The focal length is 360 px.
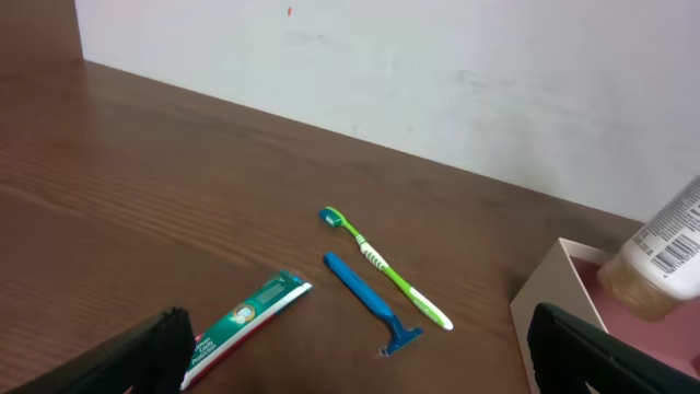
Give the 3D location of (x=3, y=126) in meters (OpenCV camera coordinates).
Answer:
(-0.405, -0.083, 0.408)

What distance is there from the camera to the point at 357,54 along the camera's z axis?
548 mm

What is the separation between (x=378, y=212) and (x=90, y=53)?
586 millimetres

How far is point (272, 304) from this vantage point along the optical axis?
27.7 centimetres

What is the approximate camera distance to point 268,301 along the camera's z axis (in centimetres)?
27.8

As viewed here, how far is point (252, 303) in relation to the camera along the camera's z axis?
269 mm

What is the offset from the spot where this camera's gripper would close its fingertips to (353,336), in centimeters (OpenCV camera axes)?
(0.1, 7.8, 19.2)

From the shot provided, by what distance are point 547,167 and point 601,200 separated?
0.118 m

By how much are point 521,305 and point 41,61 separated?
76.6cm

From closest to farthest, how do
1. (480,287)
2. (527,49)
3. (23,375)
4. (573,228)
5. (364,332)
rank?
(23,375)
(364,332)
(480,287)
(527,49)
(573,228)

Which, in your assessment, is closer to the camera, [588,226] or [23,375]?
[23,375]

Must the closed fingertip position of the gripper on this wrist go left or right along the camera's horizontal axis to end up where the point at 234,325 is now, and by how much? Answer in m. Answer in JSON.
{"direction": "left", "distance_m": 0.083}

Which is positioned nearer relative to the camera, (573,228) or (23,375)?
(23,375)

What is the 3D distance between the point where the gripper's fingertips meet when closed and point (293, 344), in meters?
0.195

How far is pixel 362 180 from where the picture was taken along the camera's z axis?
0.506 meters

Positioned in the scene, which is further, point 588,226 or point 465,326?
point 588,226

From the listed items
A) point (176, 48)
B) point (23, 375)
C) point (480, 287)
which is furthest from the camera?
point (176, 48)

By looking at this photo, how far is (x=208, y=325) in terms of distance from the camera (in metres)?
0.264

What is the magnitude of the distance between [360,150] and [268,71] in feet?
0.654

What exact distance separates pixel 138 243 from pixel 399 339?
24.2 centimetres

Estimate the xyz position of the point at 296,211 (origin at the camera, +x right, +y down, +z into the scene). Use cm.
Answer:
(-6.4, 1.6, 40.8)

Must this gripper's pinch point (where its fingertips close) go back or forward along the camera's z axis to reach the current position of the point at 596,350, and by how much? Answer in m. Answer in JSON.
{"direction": "back", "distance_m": 0.026}

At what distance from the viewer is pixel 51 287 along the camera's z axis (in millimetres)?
259

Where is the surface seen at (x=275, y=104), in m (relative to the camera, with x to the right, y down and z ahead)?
(-0.134, -0.161, 0.611)

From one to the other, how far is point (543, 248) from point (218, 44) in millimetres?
577

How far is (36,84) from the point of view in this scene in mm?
508

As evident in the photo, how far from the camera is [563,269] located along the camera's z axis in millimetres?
302
